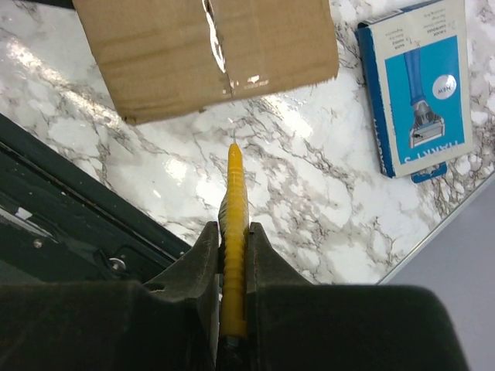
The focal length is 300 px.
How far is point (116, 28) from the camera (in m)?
0.17
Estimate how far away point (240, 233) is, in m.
0.12
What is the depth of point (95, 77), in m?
0.34
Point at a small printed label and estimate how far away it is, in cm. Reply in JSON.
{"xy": [445, 84], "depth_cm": 36.5}
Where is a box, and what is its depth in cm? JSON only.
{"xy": [172, 57], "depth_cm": 17.9}
